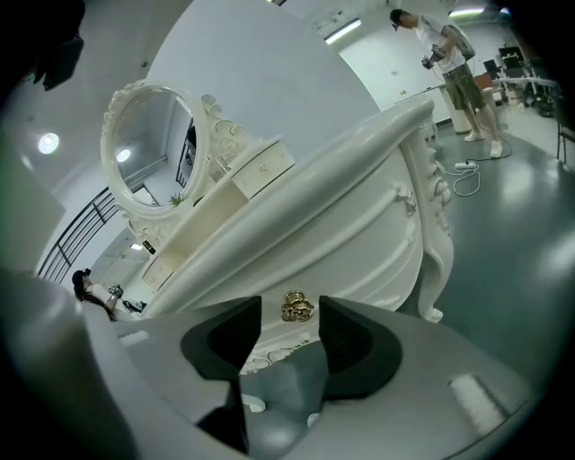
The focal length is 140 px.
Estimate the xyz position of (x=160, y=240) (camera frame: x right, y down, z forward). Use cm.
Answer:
(-51.4, 4.4, 43.3)

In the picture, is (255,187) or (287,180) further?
(255,187)

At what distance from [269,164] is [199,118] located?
33.2cm

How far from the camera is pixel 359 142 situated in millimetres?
74

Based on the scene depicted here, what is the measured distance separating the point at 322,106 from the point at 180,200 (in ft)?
2.02

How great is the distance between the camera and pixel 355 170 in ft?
0.26

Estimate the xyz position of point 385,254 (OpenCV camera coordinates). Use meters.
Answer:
(0.102, 0.026, 0.122)

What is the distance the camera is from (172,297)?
0.10 m

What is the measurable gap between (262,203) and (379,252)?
120 mm

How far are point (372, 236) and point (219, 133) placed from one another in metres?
0.52

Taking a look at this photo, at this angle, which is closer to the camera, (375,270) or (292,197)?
(292,197)

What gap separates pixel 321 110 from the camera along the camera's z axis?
0.42 meters

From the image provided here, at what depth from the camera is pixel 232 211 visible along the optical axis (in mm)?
417

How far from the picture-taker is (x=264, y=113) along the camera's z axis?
1.391 feet

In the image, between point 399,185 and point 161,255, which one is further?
point 161,255

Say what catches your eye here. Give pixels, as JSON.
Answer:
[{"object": "gold knob", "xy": [296, 306]}, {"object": "carved corner leg", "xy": [433, 229]}]

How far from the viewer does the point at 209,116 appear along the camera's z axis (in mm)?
342

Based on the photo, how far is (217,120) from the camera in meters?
0.35
